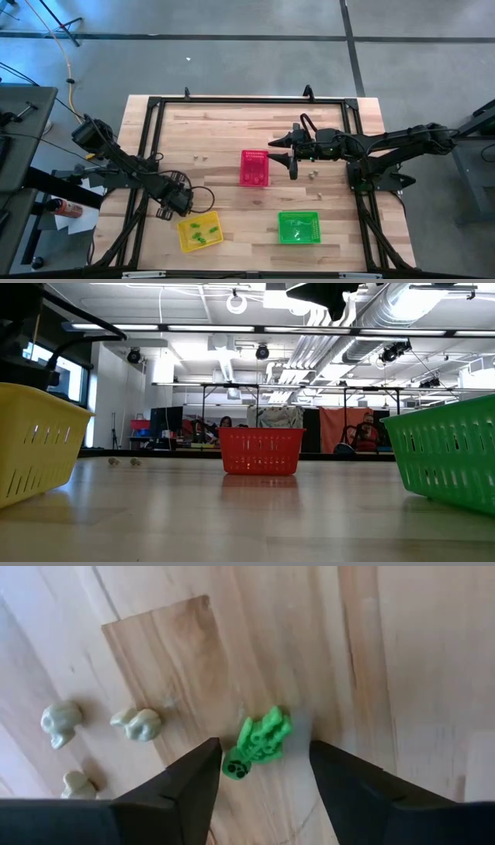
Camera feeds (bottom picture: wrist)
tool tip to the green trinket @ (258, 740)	12 millimetres
